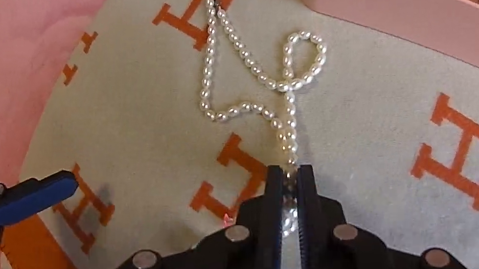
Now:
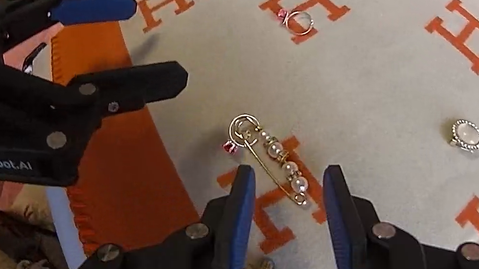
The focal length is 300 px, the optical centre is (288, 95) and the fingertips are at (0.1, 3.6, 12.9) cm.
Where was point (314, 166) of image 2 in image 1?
out of view
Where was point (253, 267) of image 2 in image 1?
out of view
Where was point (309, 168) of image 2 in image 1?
out of view
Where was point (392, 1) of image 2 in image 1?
[359, 143]
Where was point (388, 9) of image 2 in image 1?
[357, 160]
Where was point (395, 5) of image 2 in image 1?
[364, 150]
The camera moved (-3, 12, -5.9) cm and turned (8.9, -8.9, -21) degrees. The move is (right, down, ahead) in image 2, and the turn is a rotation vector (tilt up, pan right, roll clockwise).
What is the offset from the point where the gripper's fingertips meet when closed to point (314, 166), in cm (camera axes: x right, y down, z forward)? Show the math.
Same point in image 1: out of view, so can't triangulate
Depth: about 14.1 cm
Right of the camera = (x - centre x) * depth / focal length = (314 - 288) * 14.1 / 300 = 1.2 cm
Down from the camera = (y - centre y) * depth / focal length = (166 - 95) * 14.1 / 300 = 3.3 cm
From the fingertips = (right, down, depth) - fingertips = (1.2, 3.3, 14.1) - (0.1, 3.6, 12.9) = (1.1, -0.3, 1.2) cm
Between the fingers? maybe
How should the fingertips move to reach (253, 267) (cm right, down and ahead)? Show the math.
Same point in image 1: out of view, so can't triangulate
Depth: about 12.0 cm
Right of the camera: about -1.6 cm
Down from the camera: about 7.8 cm
From the fingertips = (right, down, depth) - fingertips = (-1.6, 7.8, 12.0) - (0.1, 3.6, 12.9) = (-1.7, 4.2, -0.9) cm
Between the fingers? no
